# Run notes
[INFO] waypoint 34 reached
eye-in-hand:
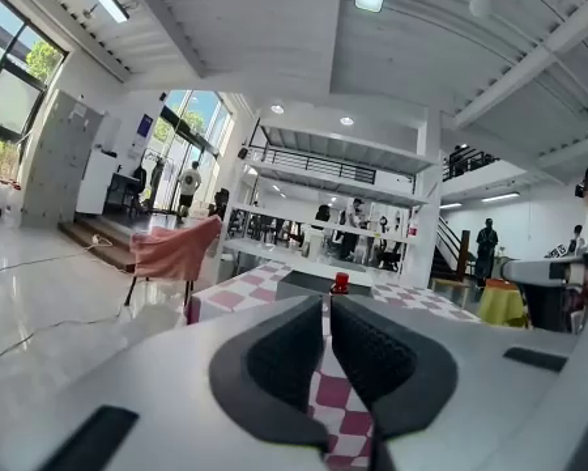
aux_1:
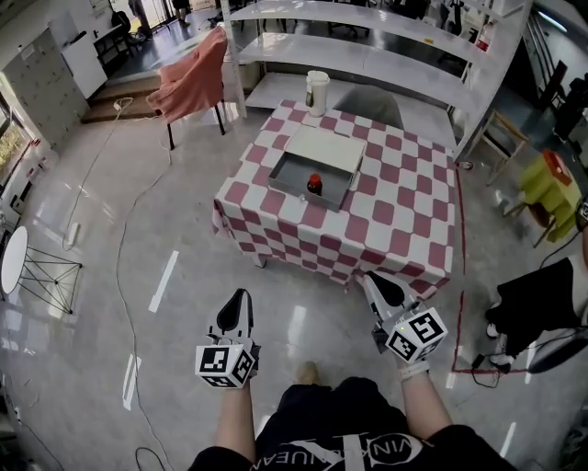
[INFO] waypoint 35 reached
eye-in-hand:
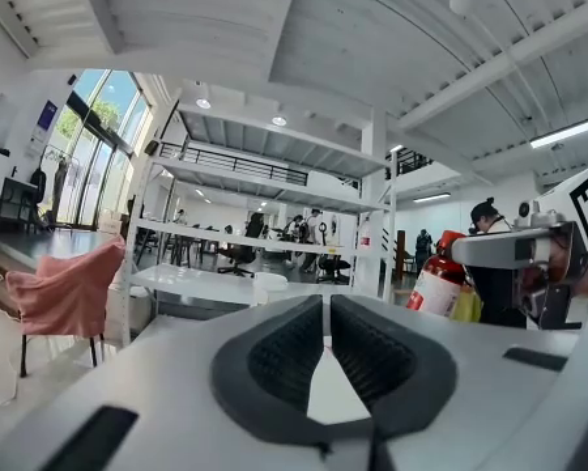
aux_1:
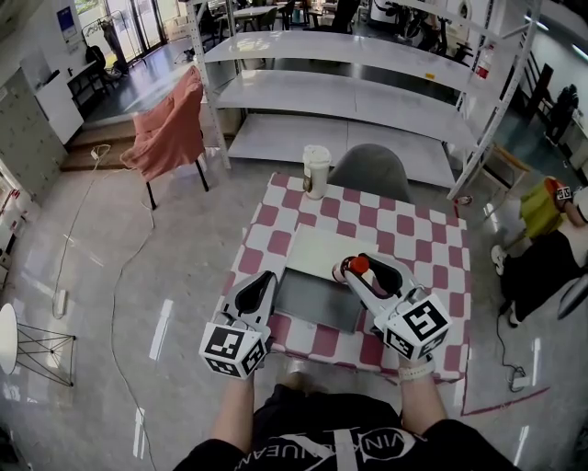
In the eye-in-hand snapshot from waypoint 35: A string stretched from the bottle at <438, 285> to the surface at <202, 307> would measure 2.05 m.
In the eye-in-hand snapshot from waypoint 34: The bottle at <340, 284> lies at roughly 0.46 m from the camera.
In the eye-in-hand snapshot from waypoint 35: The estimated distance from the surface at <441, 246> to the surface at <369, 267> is 2.04 m.
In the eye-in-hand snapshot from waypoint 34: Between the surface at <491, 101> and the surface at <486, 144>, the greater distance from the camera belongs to the surface at <486, 144>.
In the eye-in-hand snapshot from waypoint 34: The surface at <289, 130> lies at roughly 1.76 m from the camera.
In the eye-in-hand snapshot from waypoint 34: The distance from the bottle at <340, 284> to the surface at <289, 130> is 1.73 m.
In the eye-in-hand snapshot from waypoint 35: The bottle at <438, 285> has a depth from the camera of 0.17 m.
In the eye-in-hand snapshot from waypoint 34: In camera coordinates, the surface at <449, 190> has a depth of 4.46 m.
